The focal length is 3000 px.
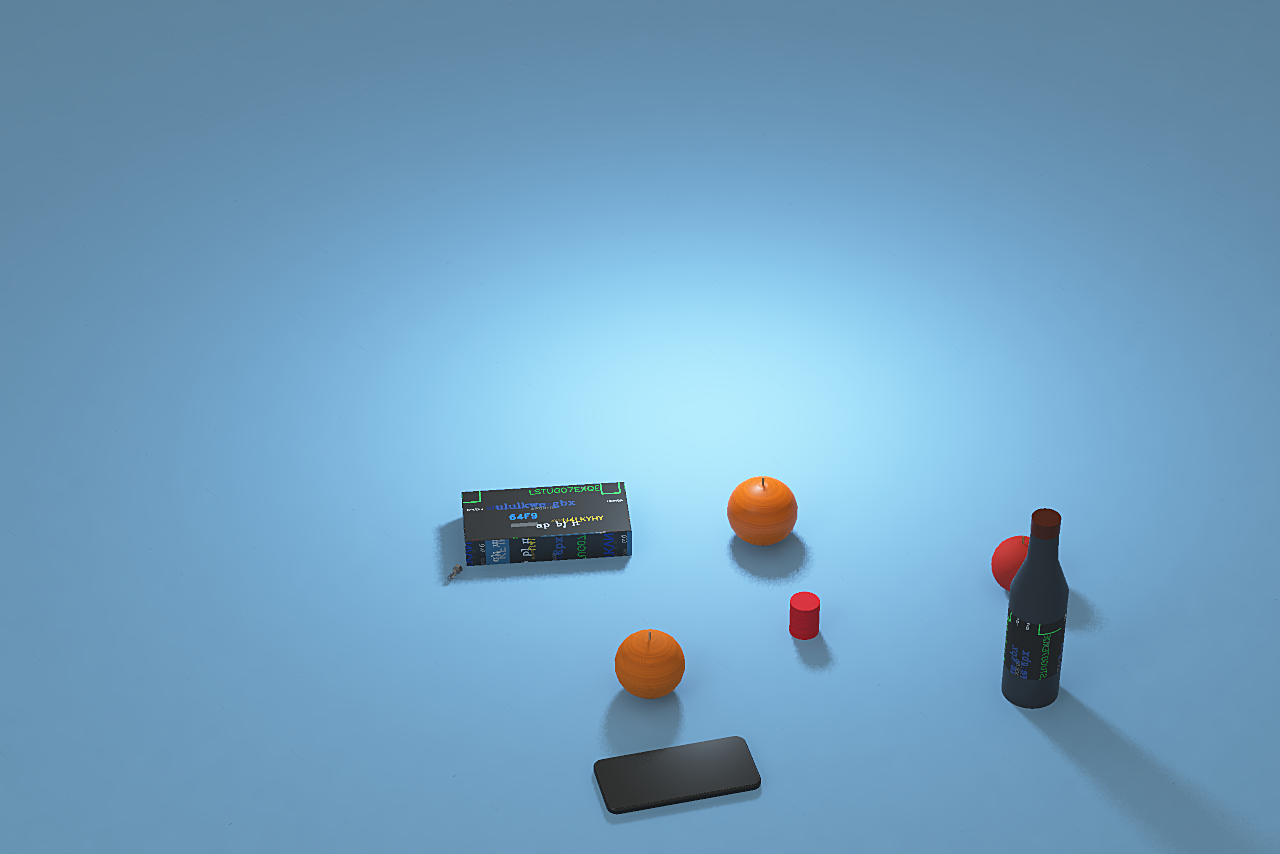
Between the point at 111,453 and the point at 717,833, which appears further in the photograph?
the point at 111,453

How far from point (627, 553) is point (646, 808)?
1.338ft

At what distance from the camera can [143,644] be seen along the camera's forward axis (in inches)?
127.27

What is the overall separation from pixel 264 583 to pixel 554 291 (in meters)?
0.653

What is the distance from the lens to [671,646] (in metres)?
3.131

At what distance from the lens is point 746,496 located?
3.327m

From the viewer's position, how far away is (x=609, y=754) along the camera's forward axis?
3.089m

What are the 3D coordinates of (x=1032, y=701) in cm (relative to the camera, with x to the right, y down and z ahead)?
(41.0, 28.7, 313.7)

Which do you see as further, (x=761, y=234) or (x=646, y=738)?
(x=761, y=234)

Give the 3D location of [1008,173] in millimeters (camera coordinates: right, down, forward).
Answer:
(491, -338, 4001)

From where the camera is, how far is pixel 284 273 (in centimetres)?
381.4

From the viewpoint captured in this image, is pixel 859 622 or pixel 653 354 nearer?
pixel 859 622

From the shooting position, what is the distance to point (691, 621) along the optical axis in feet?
10.694

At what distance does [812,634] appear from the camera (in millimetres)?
3232

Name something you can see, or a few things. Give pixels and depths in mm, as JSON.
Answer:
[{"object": "bottle", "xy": [1036, 619], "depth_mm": 3071}, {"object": "phone", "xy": [676, 775], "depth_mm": 3052}]

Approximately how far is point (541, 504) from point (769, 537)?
0.259 meters

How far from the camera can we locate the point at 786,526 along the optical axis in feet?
10.931

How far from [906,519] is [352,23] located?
1367mm
